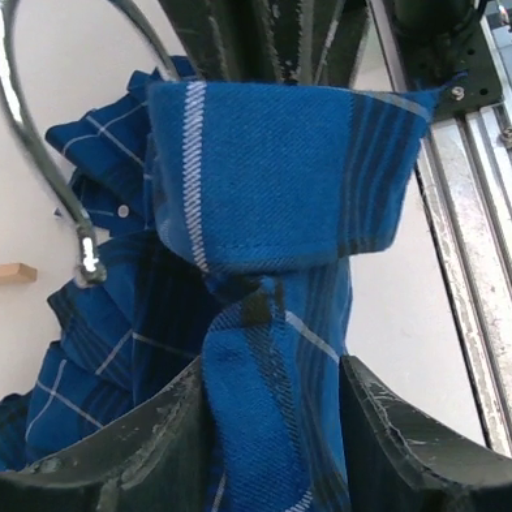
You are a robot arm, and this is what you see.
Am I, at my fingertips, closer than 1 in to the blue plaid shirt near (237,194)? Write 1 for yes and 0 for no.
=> 0
